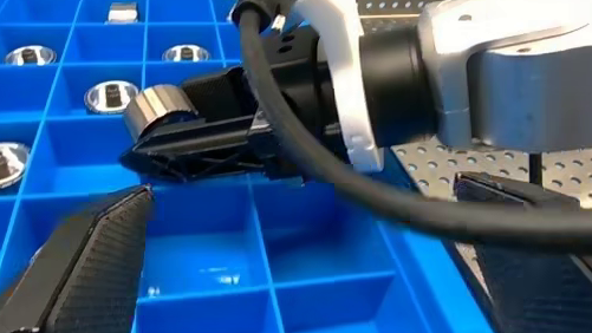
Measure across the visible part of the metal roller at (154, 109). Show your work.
Actual size ≈ 3.1 cm
Endpoints: (126, 121), (186, 96)
Apparent size = √((186 - 126)² + (121 - 96)²) = 65 px
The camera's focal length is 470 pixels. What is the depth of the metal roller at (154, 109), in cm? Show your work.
Depth = focal length · actual size / apparent size = 470 · 3.1 / 65 = 22.4 cm
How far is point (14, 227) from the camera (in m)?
0.197
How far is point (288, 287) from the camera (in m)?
0.186
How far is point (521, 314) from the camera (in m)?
0.082
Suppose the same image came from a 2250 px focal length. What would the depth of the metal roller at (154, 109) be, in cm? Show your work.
Depth = focal length · actual size / apparent size = 2250 · 3.1 / 65 = 107.3 cm
